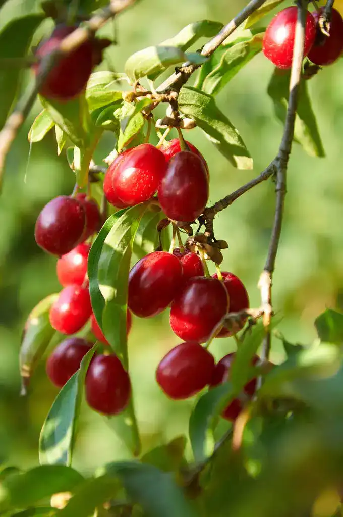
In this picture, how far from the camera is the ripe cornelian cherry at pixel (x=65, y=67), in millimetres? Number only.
204
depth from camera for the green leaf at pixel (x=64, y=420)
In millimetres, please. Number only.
264
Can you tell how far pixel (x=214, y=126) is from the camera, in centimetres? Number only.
26.9
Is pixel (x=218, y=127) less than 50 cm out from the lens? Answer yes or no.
Yes.
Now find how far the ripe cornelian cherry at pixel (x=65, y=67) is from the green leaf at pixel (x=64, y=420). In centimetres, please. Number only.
11.0
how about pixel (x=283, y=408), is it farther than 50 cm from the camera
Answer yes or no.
No.
